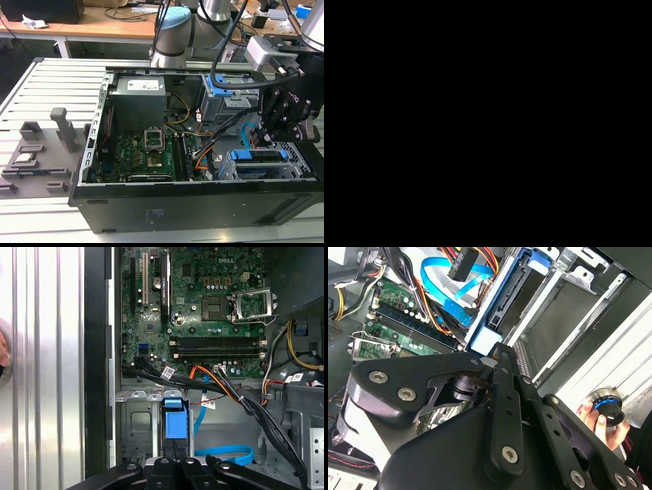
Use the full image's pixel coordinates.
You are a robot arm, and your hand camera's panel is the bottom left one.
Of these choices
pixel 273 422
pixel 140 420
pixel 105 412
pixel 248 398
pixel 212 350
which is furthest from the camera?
pixel 140 420

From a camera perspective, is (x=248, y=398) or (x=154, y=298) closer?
(x=248, y=398)

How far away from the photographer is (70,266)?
1.197ft

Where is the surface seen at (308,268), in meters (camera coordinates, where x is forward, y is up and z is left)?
(0.253, 0.130, -0.188)

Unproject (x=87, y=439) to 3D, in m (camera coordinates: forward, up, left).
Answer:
(0.183, -0.063, 0.067)

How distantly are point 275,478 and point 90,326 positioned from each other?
0.332 meters

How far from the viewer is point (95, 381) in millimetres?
184

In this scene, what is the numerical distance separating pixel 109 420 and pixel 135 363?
152 millimetres

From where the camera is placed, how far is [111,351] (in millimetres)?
191

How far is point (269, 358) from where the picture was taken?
0.349 m

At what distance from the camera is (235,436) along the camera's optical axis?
35.9 centimetres

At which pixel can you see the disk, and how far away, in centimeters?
(174, 424), 20.0 centimeters

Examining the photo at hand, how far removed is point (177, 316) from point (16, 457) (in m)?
0.381

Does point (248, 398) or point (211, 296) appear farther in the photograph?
point (211, 296)

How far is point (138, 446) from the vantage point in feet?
1.157

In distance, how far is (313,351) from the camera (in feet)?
1.147

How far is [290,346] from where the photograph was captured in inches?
12.56

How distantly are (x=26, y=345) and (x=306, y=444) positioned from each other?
0.441 m
